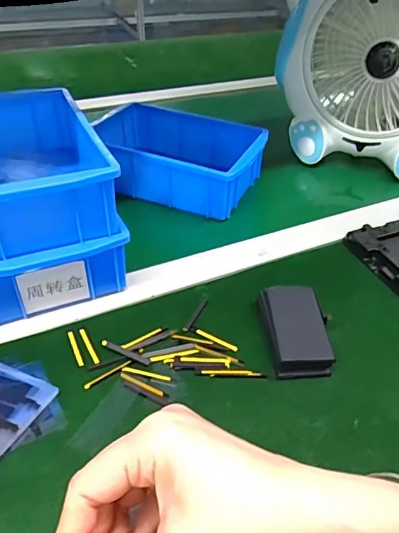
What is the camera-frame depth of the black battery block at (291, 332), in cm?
39.2
